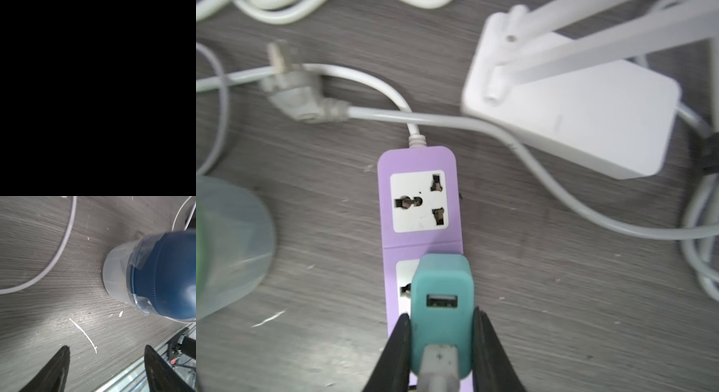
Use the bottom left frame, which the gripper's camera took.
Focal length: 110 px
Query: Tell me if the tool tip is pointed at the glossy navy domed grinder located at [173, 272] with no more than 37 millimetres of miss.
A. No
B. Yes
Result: A
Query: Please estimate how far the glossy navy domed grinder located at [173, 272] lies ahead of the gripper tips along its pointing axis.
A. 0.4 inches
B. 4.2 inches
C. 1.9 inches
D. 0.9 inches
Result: D
